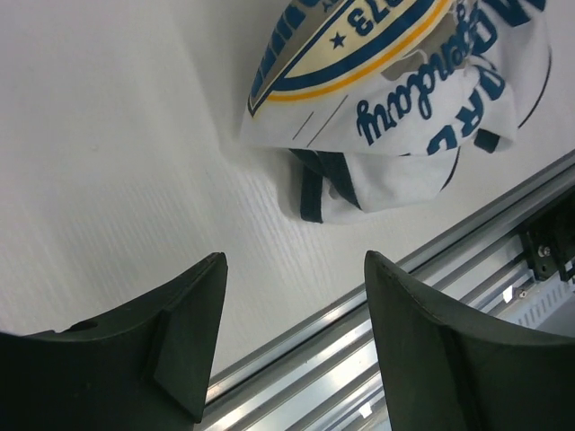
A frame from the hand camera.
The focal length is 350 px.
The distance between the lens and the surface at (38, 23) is 19.1 centimeters.
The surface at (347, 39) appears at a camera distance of 17.2 centimeters.
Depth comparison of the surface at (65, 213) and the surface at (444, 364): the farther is the surface at (65, 213).
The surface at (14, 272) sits 19.0 centimeters from the camera.
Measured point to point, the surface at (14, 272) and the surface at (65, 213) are 4.0 centimeters apart.
